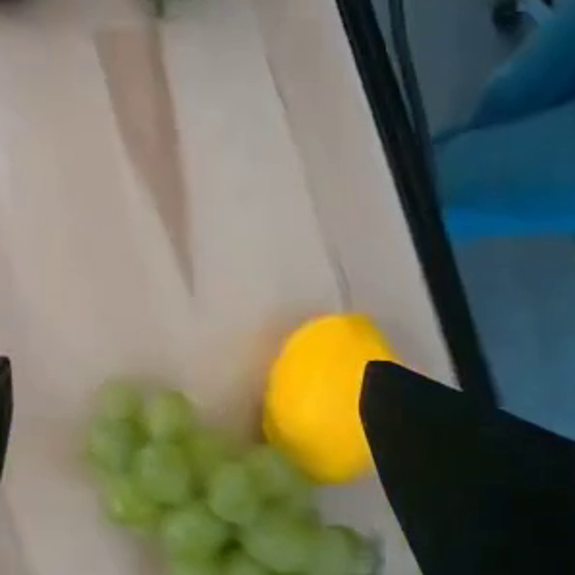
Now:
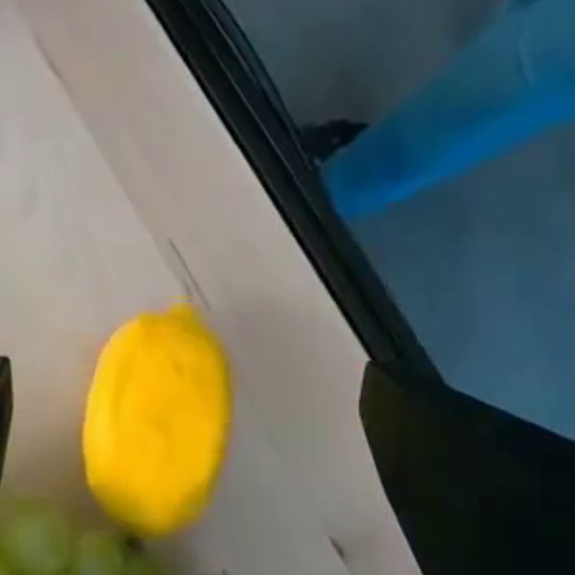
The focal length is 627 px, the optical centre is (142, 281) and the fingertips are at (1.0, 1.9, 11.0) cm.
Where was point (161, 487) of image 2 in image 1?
[342, 449]
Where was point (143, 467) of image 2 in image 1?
[337, 433]
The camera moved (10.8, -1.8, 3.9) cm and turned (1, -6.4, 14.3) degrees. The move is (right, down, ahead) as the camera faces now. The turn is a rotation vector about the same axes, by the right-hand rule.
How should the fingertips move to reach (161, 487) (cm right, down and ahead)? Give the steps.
Match in image 1: (342, 449)
Lens distortion: small
With the camera's turn undone = (342, 449) rotated by (-1, 6.4, -14.3) degrees = (462, 402)
Disparity in x = 462 - 161 = 301 px
Pixels from centre = 462 - 142 = 320 px
Depth = (focal length * move right - pixels from centre * move ahead) / disparity = (627 * 10.8 - 320 * 3.9) / 301 = (6771.6 - 1248) / 301 = 5523.6 / 301 = 18.4 cm
Right of the camera = (x - centre x) * depth / focal length = (161 - 142) * 18.4 / 627 = 0.6 cm
Down from the camera = (y - centre y) * depth / focal length = (487 - 281) * 18.4 / 627 = 6.0 cm
From the fingertips = (right, down, depth) - fingertips = (0.6, 6.0, 18.4) - (1.0, 1.9, 11.0) = (-0.4, 4.1, 7.4) cm
Would the fingertips close on that exact spot? no
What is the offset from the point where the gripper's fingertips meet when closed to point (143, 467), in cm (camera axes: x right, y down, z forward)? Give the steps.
Match in image 1: (337, 433)
Lens distortion: small
With the camera's turn undone = (337, 433) rotated by (-1, 6.4, -14.3) degrees = (452, 387)
Disparity in x = 452 - 143 = 309 px
Pixels from centre = 452 - 142 = 310 px
Depth = (focal length * move right - pixels from centre * move ahead) / disparity = (627 * 10.8 - 310 * 3.9) / 309 = (6771.6 - 1209) / 309 = 5562.6 / 309 = 18.0 cm
Right of the camera = (x - centre x) * depth / focal length = (143 - 142) * 18.0 / 627 = 0.0 cm
Down from the camera = (y - centre y) * depth / focal length = (467 - 281) * 18.0 / 627 = 5.3 cm
From the fingertips = (right, down, depth) - fingertips = (0.0, 5.3, 18.0) - (1.0, 1.9, 11.0) = (-1.0, 3.4, 7.0) cm
Would the fingertips close on that exact spot? no
